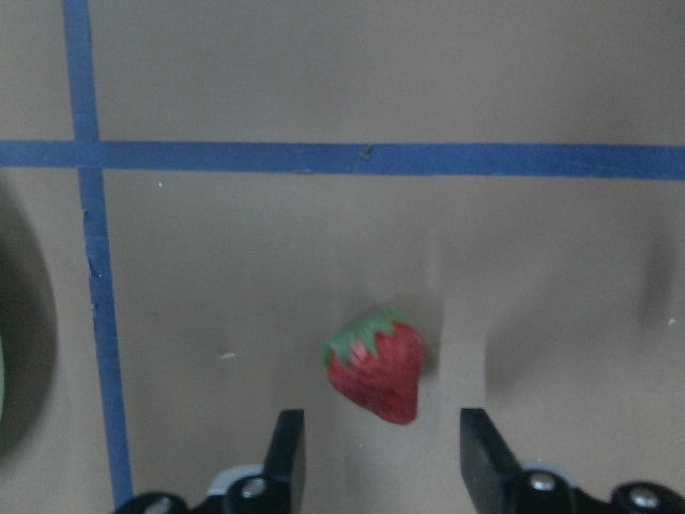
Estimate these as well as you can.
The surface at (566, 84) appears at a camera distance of 15 centimetres.
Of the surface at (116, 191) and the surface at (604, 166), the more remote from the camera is the surface at (116, 191).
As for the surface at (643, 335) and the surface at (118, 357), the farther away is the surface at (118, 357).
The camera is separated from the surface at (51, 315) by 19 centimetres.
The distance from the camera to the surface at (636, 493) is 10 centimetres.
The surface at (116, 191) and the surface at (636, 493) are 18 centimetres apart.
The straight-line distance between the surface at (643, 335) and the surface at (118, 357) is 19 centimetres.
